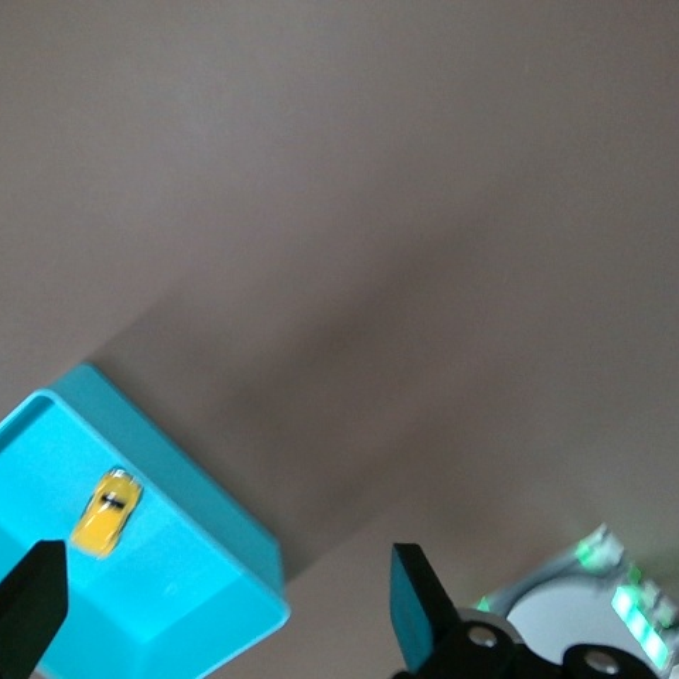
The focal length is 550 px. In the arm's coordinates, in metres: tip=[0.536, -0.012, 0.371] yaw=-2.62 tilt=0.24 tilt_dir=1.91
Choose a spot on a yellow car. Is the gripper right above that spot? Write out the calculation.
Yellow car: at (115, 495)
Where the gripper would land: (272, 282)
Error right in the picture ≈ -0.167 m
Error up in the picture ≈ -0.219 m
Picture right, in the arm's axes = (cos(yaw), sin(yaw)) = (cos(-2.62), sin(-2.62)) = (-0.867, -0.498)
Picture up, in the arm's axes = (-sin(yaw), cos(yaw)) = (0.498, -0.867)
Move = error right · picture right + error up · picture up = -0.167 · (-0.867, -0.498) + (-0.219) · (0.498, -0.867) = (0.036, 0.273) m
Goal = tip + move = (0.536, -0.012) + (0.036, 0.273) = (0.572, 0.261) m
Distance to move = √(0.036² + 0.273²) = 0.275 m
Lined up (within 0.02 m)? 0.275 ≥ 0.02, so no
